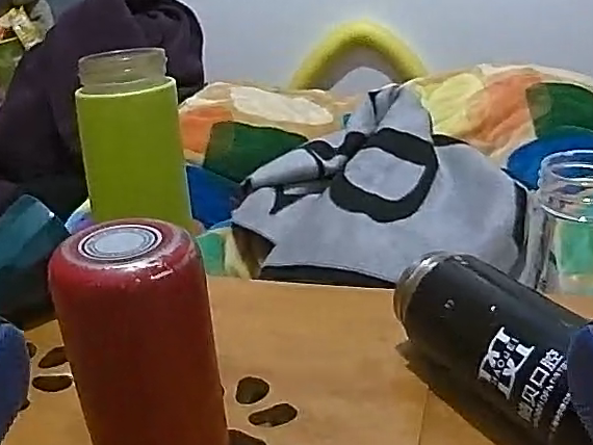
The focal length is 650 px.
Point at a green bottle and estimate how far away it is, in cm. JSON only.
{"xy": [125, 100], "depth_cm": 35.5}
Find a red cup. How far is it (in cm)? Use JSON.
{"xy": [130, 292], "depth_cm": 21.5}
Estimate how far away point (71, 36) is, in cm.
110.5
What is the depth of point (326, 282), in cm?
56.0
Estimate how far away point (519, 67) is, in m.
1.08
